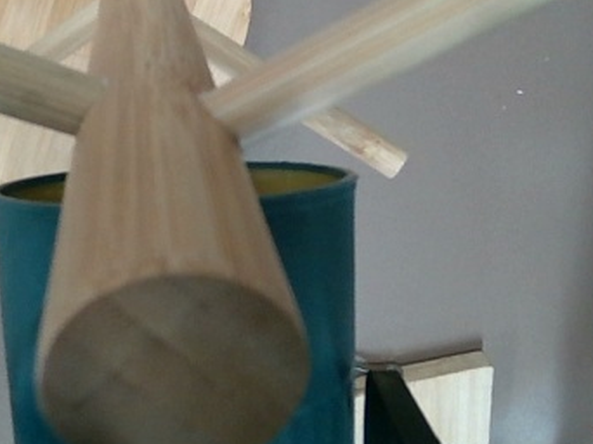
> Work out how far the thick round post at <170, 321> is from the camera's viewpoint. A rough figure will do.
Around 0.06 meters.
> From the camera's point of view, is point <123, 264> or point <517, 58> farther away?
Point <517, 58> is farther.
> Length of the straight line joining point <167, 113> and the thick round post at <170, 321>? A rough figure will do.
Estimated: 0.03 meters.
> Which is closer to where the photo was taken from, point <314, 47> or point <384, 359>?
Closer: point <314, 47>
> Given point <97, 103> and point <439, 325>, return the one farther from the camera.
Point <439, 325> is farther.
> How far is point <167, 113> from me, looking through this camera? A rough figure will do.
Maybe 0.08 meters.
